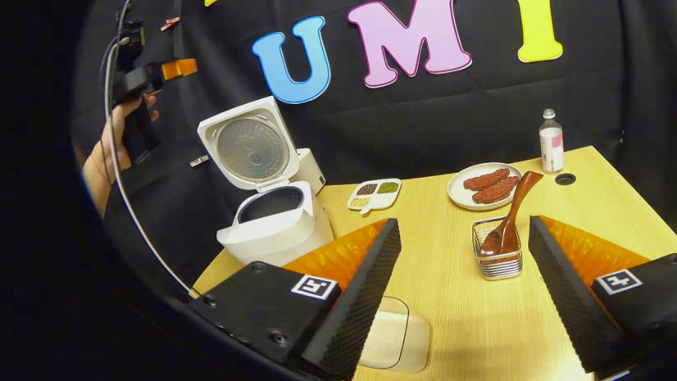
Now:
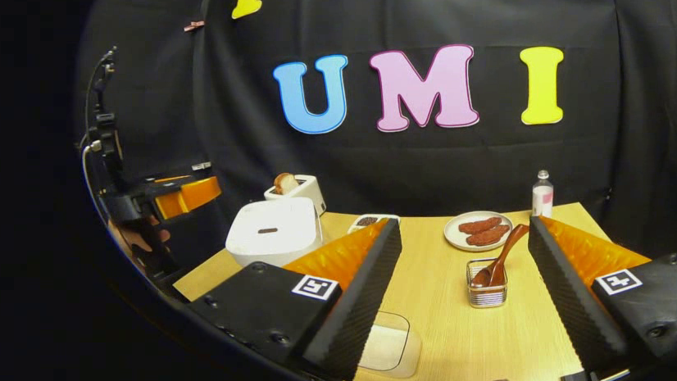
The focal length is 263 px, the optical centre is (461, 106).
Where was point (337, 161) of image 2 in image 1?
[328, 127]
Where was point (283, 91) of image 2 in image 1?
[264, 64]
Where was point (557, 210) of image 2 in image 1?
[569, 156]
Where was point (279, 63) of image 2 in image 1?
[256, 37]
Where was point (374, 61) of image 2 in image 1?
[353, 15]
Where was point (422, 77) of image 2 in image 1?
[405, 24]
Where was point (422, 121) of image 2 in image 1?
[411, 71]
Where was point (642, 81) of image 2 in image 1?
[642, 13]
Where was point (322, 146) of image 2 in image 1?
[311, 114]
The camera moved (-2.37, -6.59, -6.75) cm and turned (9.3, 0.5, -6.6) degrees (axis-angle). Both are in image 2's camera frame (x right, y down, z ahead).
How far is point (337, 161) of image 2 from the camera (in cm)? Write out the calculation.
In image 1: (328, 127)
Lens distortion: too large to triangulate
Depth by eye ≈ 88.1 cm
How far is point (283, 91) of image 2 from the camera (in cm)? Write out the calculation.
In image 1: (264, 64)
Lens distortion: too large to triangulate
Depth by eye ≈ 82.5 cm
